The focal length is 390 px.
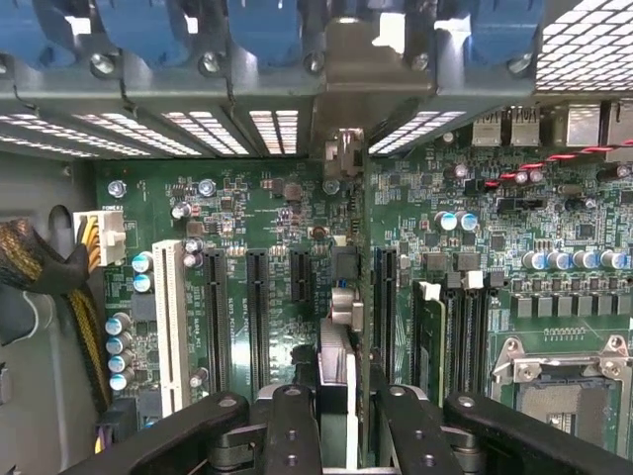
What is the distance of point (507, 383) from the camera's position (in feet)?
0.657

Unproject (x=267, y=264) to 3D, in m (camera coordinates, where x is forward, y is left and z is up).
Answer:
(0.187, 0.023, -0.011)

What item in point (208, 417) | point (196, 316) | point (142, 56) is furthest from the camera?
point (196, 316)

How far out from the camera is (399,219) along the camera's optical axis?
0.190 metres

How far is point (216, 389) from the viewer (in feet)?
0.626

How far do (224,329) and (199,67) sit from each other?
0.458 feet

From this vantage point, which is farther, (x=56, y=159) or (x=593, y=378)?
(x=593, y=378)

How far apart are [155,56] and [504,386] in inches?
8.40

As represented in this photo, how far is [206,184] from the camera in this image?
183mm

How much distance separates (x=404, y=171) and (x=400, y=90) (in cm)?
11.1

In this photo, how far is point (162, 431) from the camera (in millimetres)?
85

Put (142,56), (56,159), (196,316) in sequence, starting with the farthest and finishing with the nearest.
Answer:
(196,316) → (56,159) → (142,56)

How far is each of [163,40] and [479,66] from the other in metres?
0.060

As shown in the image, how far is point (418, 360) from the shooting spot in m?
0.193

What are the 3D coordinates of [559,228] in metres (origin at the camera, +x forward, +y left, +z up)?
(0.194, -0.123, 0.007)

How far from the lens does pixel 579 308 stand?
19.2 cm

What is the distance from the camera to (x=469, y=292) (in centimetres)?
18.2

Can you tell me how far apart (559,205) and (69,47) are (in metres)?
0.207

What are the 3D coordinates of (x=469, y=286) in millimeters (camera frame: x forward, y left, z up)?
(176, -70, -20)

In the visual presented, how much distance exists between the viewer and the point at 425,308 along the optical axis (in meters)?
0.180

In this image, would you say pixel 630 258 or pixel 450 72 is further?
pixel 630 258

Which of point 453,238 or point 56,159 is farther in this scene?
point 453,238

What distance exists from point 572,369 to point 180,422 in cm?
20.2
